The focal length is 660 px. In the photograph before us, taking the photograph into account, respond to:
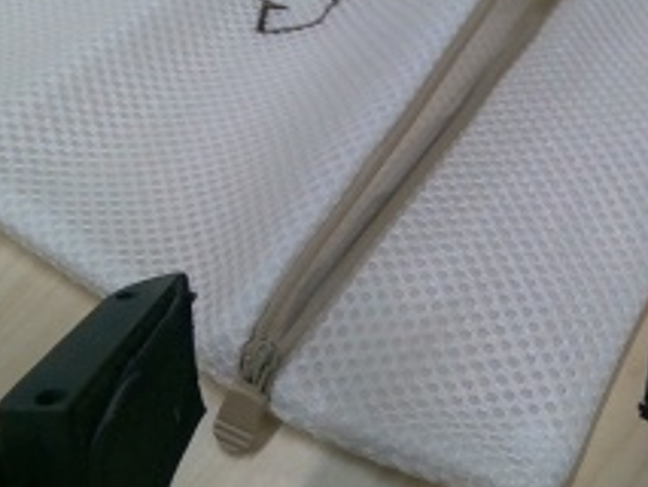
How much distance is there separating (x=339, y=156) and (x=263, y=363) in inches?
2.62

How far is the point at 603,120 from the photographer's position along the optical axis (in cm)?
20.4

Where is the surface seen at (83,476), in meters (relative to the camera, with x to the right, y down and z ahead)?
(-0.024, 0.024, 0.068)

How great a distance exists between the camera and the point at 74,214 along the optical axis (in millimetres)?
197

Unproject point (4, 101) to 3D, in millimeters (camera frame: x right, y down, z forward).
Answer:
(-104, -46, 222)

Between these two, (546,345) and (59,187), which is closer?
(546,345)

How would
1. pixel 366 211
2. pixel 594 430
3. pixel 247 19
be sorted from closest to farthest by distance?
1. pixel 594 430
2. pixel 366 211
3. pixel 247 19

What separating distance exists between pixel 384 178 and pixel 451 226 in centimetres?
2.4

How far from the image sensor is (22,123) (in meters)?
0.217

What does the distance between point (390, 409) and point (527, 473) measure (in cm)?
3.5

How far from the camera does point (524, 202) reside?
0.621 ft

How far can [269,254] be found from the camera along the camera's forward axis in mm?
179

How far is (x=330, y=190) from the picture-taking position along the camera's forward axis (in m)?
0.187

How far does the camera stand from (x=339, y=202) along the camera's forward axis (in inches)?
7.31

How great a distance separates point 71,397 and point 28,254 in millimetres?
135

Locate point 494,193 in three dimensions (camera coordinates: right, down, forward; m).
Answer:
(0.050, -0.015, 0.192)

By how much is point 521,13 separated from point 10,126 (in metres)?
0.174

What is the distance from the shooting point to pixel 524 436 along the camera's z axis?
153mm

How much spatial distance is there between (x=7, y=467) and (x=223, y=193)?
13.4cm

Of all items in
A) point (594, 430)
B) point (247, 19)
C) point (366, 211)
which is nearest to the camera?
point (594, 430)

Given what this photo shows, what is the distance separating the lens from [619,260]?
17.7cm

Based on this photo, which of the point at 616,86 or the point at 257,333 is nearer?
the point at 257,333
